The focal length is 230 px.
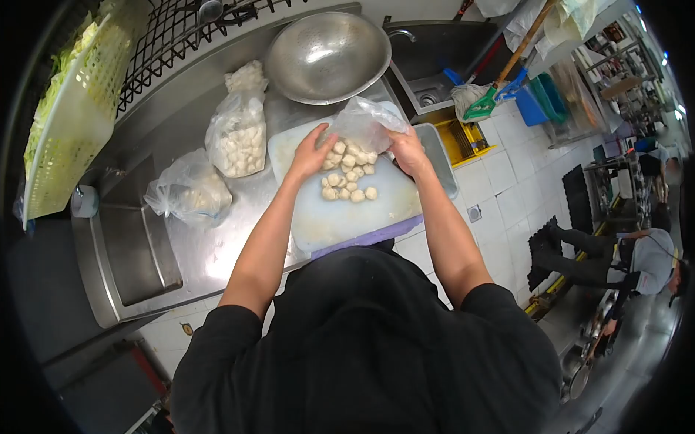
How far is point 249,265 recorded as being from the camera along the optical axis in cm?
36.7

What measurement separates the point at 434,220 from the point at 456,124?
0.95m

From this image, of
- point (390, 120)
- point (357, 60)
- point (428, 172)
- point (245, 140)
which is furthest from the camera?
point (357, 60)

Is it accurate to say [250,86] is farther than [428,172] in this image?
Yes

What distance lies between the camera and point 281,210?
436 mm

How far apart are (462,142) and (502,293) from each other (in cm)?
109.3

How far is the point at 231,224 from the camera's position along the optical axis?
0.62 metres

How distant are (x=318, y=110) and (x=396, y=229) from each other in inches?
17.49

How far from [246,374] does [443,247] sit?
1.226 feet

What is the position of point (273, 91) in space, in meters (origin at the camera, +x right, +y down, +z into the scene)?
(-0.235, -0.390, 0.607)

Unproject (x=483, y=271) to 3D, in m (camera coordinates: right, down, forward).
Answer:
(0.231, 0.095, 0.330)

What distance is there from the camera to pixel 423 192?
1.482 ft

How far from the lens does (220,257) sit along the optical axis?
2.022 ft

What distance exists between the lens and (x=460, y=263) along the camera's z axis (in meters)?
0.36

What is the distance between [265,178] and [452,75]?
1195mm

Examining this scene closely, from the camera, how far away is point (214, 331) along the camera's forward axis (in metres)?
0.23

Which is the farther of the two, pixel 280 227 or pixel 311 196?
pixel 311 196

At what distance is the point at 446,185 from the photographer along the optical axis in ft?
3.45

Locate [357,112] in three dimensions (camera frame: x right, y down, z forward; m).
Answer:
(0.022, -0.222, 0.449)

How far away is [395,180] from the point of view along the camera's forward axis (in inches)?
23.28

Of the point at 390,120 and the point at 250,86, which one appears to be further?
the point at 250,86

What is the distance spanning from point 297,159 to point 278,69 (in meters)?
0.30

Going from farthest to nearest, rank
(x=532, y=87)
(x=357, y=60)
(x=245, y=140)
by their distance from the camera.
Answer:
1. (x=532, y=87)
2. (x=357, y=60)
3. (x=245, y=140)
